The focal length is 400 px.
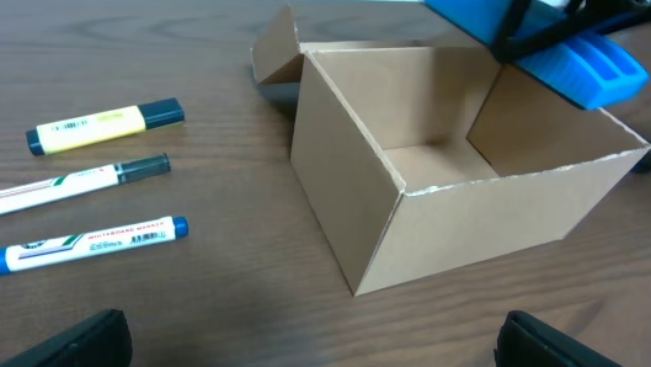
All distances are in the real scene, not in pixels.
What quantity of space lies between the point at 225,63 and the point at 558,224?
13.75 inches

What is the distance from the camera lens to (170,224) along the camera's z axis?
25.2 centimetres

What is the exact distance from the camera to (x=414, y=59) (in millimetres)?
311

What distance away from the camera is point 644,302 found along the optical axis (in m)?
0.30

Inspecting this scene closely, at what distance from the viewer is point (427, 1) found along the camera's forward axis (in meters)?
0.29

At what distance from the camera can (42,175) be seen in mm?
280

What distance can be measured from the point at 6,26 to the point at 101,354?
0.48 m

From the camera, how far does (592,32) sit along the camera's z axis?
0.23 m

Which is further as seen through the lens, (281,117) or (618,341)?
(281,117)

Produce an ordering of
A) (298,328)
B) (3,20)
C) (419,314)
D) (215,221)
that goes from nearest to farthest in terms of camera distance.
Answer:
(298,328)
(419,314)
(215,221)
(3,20)

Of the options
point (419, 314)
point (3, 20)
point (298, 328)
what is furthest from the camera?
point (3, 20)

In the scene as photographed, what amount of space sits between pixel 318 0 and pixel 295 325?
516 mm

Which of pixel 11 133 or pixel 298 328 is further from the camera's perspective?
pixel 11 133

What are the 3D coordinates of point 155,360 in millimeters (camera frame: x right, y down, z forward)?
(-91, 94, 207)

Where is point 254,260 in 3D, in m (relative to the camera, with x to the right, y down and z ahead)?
(-0.048, 0.051, 0.262)

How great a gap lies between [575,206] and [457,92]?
134 mm

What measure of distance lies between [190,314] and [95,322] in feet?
0.52

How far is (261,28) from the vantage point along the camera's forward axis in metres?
0.51

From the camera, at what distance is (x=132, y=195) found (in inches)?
11.10

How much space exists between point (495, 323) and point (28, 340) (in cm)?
27.4

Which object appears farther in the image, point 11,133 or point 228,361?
point 11,133

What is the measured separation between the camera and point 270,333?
22.9 centimetres

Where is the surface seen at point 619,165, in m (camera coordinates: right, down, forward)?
(0.185, -0.011, 0.257)
